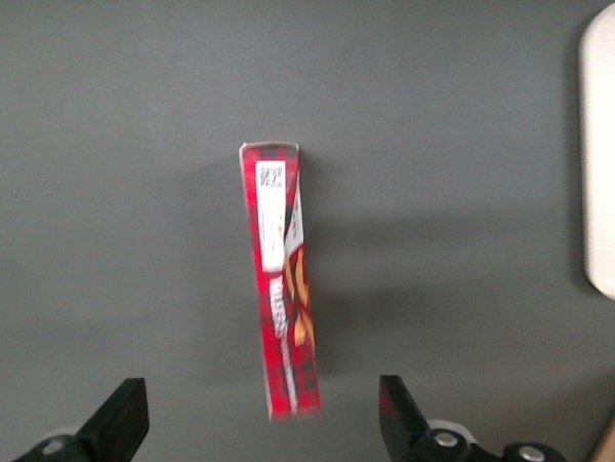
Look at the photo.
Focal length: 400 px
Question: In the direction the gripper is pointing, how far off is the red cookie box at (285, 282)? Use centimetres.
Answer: 13.6 centimetres

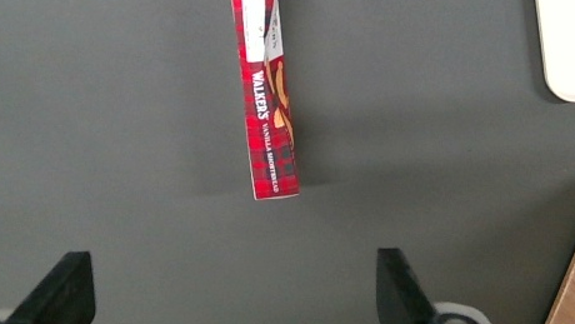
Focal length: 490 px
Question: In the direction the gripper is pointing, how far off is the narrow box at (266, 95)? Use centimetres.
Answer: 27.3 centimetres

